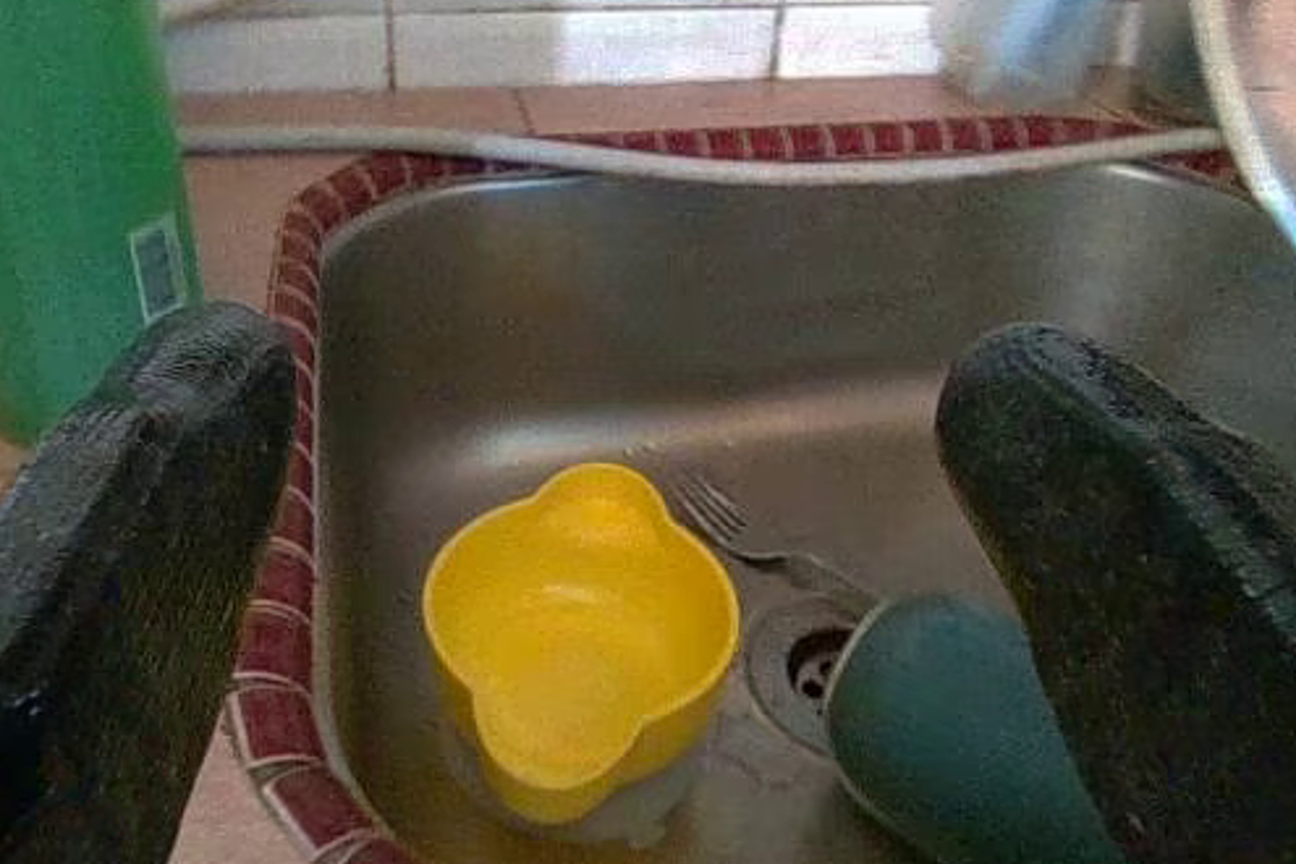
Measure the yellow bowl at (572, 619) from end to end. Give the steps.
Physical size ≈ 10.5 cm
Edge pixels: (507, 505), (659, 771)
Size in pixels = √((659 - 507)² + (771 - 505)²) = 306 px
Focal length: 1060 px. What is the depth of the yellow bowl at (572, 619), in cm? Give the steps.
Depth = focal length · physical size / size in pixels = 1060 · 10.5 / 306 = 36.4 cm
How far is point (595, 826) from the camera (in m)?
0.320
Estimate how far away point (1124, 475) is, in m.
0.078
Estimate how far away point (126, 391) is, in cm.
8.0
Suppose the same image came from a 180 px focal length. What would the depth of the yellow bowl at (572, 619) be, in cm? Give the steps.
Depth = focal length · physical size / size in pixels = 180 · 10.5 / 306 = 6.2 cm
